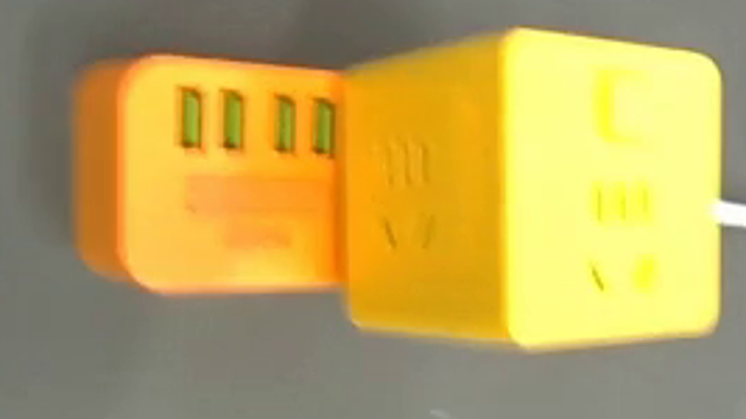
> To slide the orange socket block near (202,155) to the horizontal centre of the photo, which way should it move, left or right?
right
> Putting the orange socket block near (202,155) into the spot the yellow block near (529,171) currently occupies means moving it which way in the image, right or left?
right
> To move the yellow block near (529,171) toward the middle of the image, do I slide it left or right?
left
